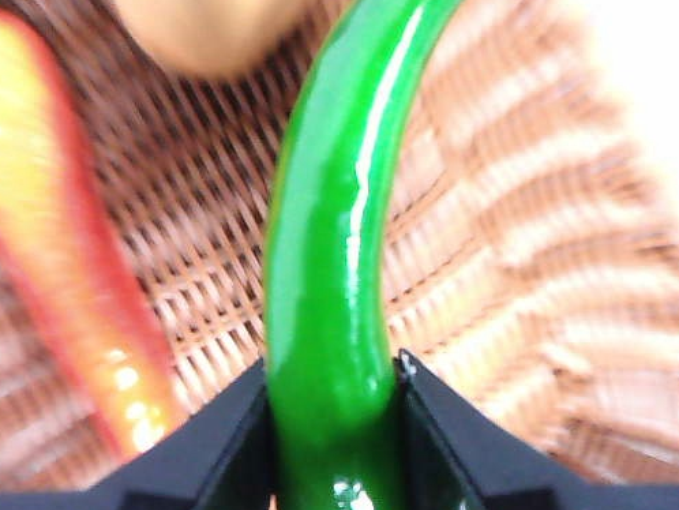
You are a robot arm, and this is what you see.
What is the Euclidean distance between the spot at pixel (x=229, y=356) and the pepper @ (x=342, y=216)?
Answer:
roughly 10.4 cm
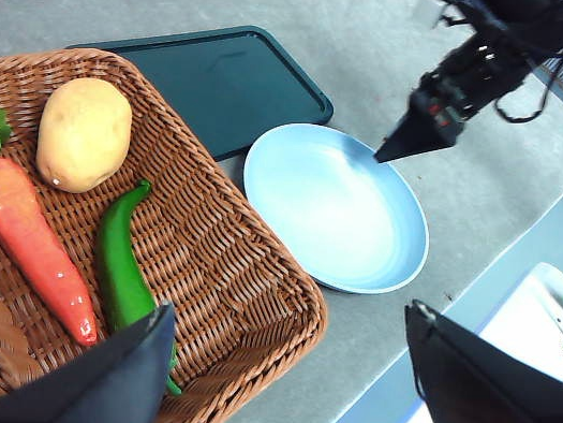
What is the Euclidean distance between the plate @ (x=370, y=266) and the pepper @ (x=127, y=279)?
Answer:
roughly 23.9 cm
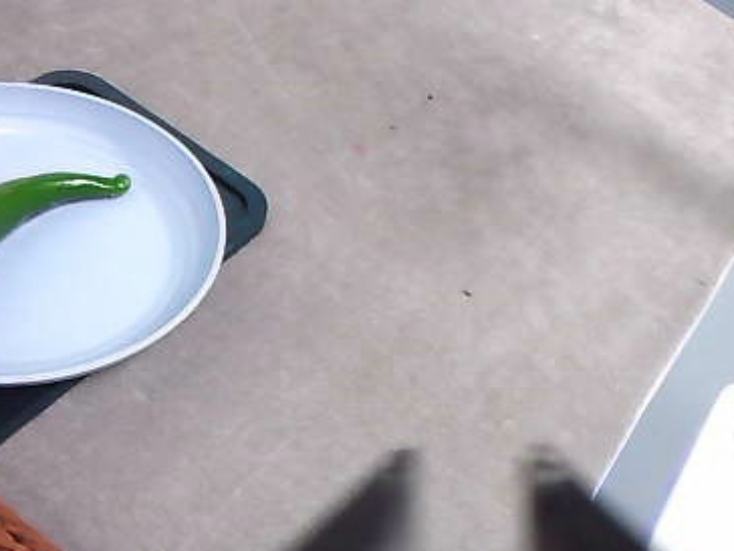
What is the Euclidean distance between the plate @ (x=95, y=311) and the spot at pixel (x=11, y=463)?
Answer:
roughly 9.2 cm
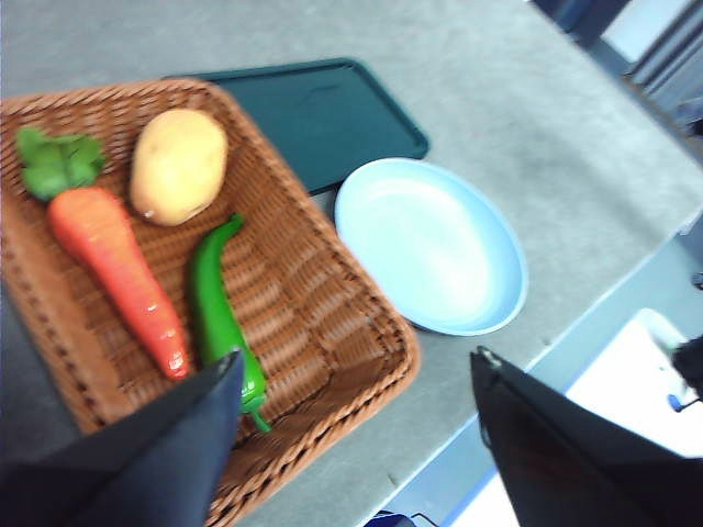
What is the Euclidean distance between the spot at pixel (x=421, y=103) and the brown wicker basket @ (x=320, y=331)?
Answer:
roughly 39.0 cm
